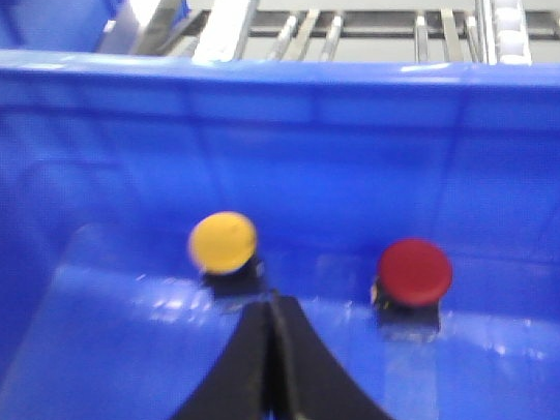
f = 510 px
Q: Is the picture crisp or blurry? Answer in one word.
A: Blurry
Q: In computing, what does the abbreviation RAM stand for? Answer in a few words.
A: Random access memory
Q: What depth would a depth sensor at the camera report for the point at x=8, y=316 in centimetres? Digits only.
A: 32.5
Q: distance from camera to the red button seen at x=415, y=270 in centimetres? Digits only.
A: 26.4
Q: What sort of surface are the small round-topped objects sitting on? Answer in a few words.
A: A smooth blue surface
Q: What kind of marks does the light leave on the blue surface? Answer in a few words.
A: Small pale shiny spots
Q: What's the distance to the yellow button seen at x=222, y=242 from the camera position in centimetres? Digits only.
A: 28.3
